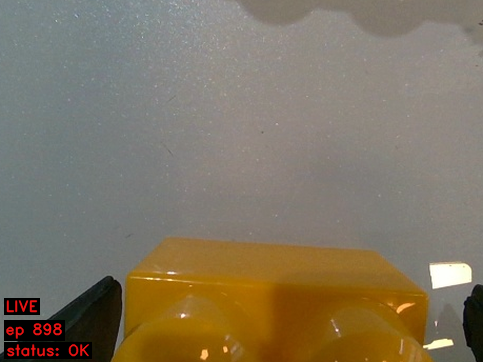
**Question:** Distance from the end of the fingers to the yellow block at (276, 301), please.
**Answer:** 2.0cm

